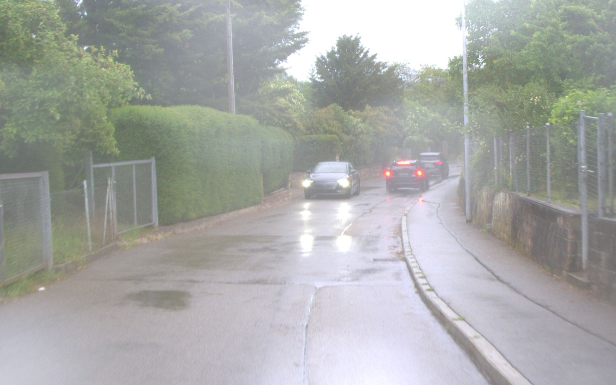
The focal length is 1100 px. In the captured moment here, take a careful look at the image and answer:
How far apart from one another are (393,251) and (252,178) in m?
15.0

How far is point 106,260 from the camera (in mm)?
16179

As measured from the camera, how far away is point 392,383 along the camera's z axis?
25.5 ft

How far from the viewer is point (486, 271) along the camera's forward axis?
45.9 ft

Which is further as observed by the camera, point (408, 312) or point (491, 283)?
point (491, 283)

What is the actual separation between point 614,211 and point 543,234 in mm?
2751

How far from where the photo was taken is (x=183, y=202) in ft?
79.6

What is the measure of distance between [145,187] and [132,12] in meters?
16.0

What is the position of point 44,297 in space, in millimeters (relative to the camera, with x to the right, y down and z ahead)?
(-2864, 1180, 12028)

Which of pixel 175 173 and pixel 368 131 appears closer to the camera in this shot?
pixel 175 173

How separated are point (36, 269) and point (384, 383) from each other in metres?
7.26

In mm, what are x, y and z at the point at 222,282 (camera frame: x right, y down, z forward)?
(-1071, 1192, 14096)

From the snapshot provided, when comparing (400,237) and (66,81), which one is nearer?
(66,81)

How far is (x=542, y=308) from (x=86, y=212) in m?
10.9

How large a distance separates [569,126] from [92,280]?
8.06 m

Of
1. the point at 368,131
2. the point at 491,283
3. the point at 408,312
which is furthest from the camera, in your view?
the point at 368,131

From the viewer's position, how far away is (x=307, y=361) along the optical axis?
8716 mm

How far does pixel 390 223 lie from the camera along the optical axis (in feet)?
84.5

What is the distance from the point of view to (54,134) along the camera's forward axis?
799 inches

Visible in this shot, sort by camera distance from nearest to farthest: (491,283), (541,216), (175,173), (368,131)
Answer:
(491,283), (541,216), (175,173), (368,131)

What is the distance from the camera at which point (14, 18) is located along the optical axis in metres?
17.4

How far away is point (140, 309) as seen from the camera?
11.4m

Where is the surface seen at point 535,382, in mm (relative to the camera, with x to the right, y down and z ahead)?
(1509, 1263, 7207)
